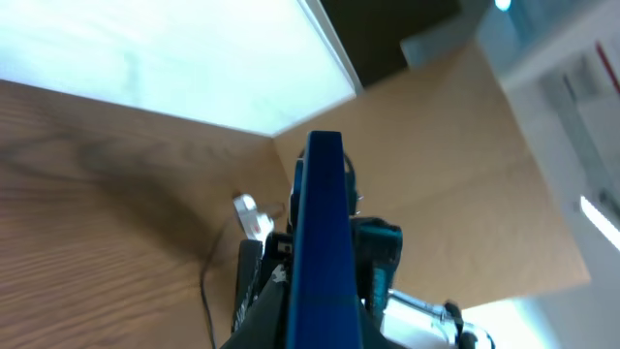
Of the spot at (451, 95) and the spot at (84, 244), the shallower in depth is the spot at (84, 244).
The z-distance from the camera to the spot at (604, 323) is 282.4 cm.
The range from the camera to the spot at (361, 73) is 99.7 cm.
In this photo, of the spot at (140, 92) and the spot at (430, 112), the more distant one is the spot at (430, 112).
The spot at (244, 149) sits 95.5 cm from the camera.
